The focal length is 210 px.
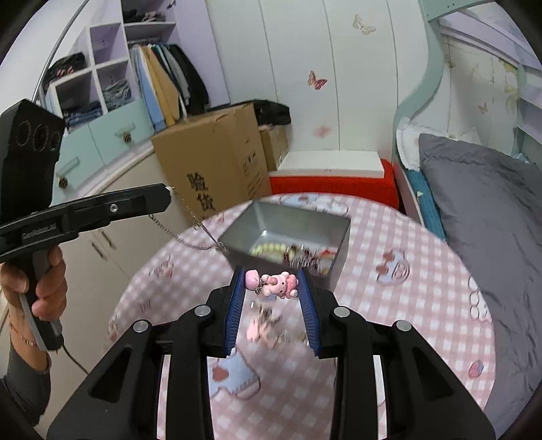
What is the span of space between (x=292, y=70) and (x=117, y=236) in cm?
135.0

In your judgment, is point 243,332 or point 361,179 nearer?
point 243,332

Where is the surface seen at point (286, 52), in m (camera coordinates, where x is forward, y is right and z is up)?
(0.990, 0.099, 1.048)

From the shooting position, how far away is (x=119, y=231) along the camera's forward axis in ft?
2.567

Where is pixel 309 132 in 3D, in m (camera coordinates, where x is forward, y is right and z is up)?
(1.324, 0.270, 0.598)

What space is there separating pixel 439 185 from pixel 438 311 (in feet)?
2.536

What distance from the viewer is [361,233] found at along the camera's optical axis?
304mm

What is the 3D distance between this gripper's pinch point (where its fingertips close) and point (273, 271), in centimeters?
9.8

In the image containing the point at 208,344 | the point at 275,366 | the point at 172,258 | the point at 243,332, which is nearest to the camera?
the point at 208,344

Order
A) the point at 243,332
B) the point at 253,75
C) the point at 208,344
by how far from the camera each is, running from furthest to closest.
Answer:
the point at 253,75 > the point at 243,332 > the point at 208,344

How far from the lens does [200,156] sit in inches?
33.18

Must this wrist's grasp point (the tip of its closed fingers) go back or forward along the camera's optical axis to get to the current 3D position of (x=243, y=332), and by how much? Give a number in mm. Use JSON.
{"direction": "forward", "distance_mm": 91}

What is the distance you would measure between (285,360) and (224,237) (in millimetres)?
166

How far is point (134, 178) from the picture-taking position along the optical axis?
0.837 metres

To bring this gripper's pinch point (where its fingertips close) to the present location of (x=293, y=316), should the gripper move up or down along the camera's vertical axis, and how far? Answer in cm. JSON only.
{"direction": "down", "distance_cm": 7.6}

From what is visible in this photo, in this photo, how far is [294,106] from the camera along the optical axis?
123.2 cm

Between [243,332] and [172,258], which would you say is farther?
[172,258]

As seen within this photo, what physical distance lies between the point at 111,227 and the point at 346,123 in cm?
144.9

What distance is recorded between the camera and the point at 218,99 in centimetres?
125.6

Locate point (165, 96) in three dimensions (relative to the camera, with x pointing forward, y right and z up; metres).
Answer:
(0.907, -0.583, 0.692)

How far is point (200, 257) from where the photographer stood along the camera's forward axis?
32.9cm

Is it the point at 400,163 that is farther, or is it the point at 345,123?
the point at 345,123

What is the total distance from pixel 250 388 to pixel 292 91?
4.687 ft

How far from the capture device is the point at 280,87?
116.6 centimetres

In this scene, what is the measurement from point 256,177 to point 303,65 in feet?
2.596

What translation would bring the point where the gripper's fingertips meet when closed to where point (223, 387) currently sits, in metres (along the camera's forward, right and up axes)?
(0.038, -0.051, -0.142)

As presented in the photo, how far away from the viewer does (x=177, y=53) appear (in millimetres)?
919
